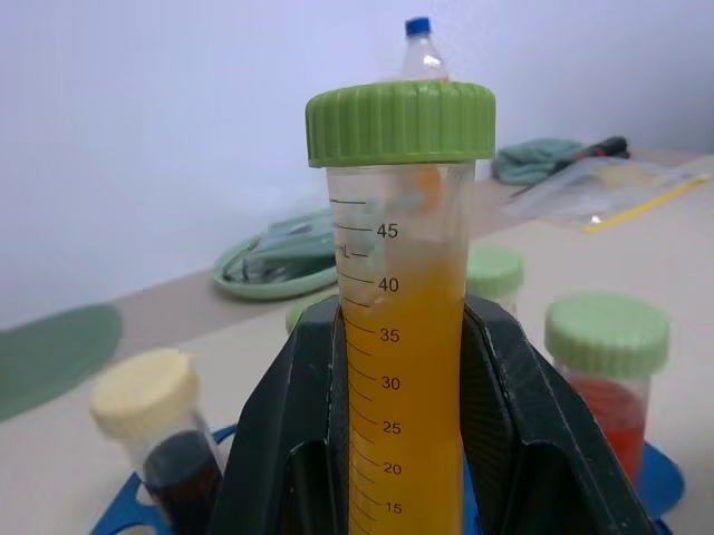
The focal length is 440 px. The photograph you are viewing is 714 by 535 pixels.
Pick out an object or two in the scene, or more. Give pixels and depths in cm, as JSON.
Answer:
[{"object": "yellow-orange test tube", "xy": [403, 379], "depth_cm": 8.1}, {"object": "cream cap", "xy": [155, 429], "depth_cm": 14.6}]

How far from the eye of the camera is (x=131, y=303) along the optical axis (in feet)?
1.728

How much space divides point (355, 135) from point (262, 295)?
40.6 centimetres

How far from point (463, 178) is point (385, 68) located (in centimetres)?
58.7

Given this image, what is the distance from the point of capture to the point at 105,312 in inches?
20.22

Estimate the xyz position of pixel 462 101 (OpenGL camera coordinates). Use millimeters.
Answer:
(16, 25, -67)

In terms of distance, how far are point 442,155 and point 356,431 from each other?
0.193 feet

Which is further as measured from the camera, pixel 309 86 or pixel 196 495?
pixel 309 86

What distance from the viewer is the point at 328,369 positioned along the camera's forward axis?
0.226 feet

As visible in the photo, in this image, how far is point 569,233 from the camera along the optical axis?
477 mm

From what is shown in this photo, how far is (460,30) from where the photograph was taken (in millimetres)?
626

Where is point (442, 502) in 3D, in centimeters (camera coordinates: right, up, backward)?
(1.8, -4.9, -9.1)

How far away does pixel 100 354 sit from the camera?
1.387 ft

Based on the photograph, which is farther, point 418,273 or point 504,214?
point 504,214

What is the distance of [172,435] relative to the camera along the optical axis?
15.2 centimetres

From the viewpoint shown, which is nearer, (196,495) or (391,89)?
(391,89)

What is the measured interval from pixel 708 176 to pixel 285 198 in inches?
21.53

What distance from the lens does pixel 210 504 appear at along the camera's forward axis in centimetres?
16.7
